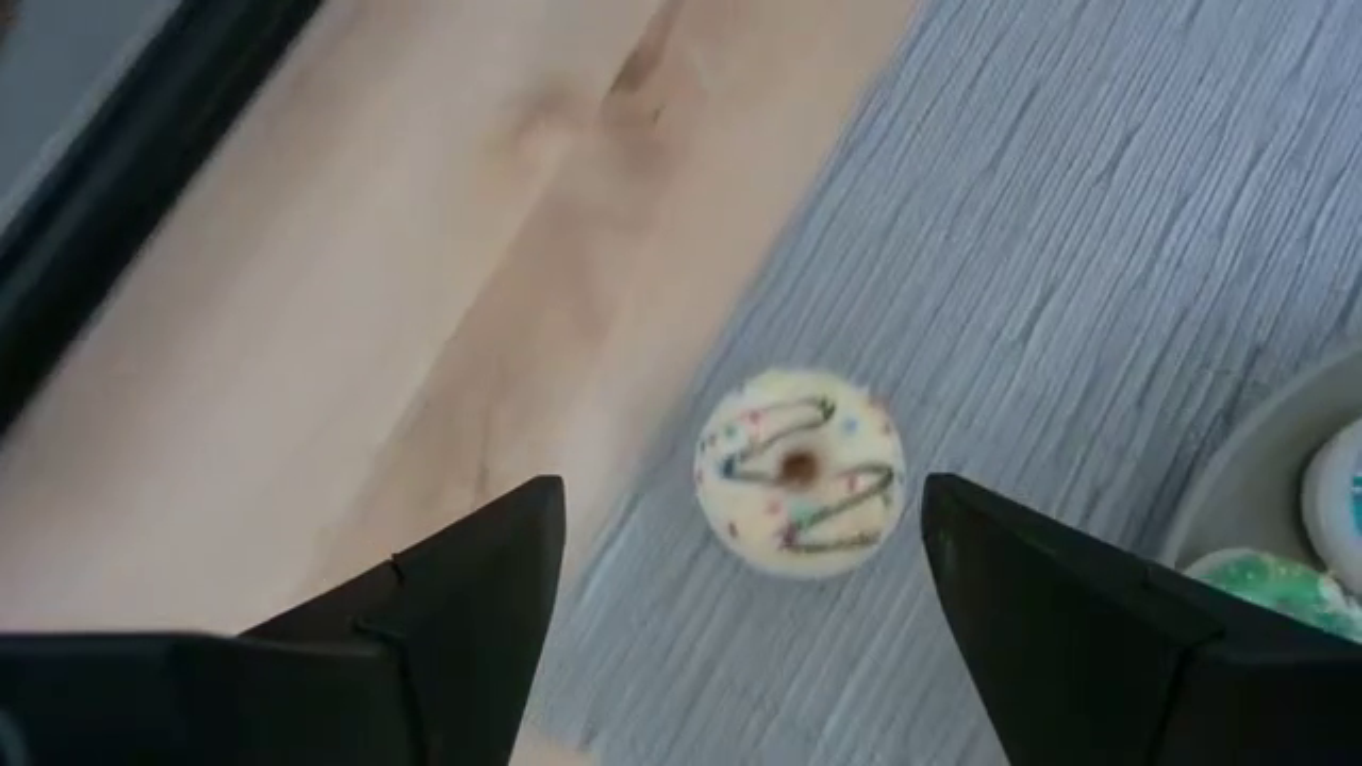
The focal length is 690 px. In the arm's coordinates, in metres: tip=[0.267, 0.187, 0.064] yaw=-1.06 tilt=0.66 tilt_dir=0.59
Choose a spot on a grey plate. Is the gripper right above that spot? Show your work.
Grey plate: at (1241, 503)
Spot straight below the gripper: (745, 540)
Offset right in the image ~ 0.116 m
Offset up in the image ~ 0.008 m
Image right, in the arm's axes = (cos(yaw), sin(yaw)) = (cos(-1.06), sin(-1.06)) = (0.489, -0.872)
Image up, in the arm's axes = (-sin(yaw), cos(yaw)) = (0.872, 0.489)
Move = offset right * image right + offset up * image up = 0.116 * (0.489, -0.872) + 0.008 * (0.872, 0.489) = (0.064, -0.097) m
Goal = tip + move = (0.267, 0.187) + (0.064, -0.097) = (0.331, 0.090) m
Distance to move = sqrt(0.064**2 + (-0.097)**2) = 0.116 m
Lined up (within 0.02 m)? 0.116 >= 0.02, so no
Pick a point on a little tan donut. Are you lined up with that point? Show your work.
Little tan donut: at (801, 450)
Spot straight below the gripper: (745, 540)
Offset right in the image ~ 0.013 m
Offset up in the image ~ 0.020 m
Image right, in the arm's axes = (cos(yaw), sin(yaw)) = (cos(-1.06), sin(-1.06)) = (0.489, -0.872)
Image up, in the arm's axes = (-sin(yaw), cos(yaw)) = (0.872, 0.489)
Move = offset right * image right + offset up * image up = 0.013 * (0.489, -0.872) + 0.020 * (0.872, 0.489) = (0.024, -0.002) m
Goal = tip + move = (0.267, 0.187) + (0.024, -0.002) = (0.291, 0.185) m
Distance to move = sqrt(0.024**2 + (-0.002)**2) = 0.024 m
Lined up (within 0.02 m)? 0.024 >= 0.02, so no
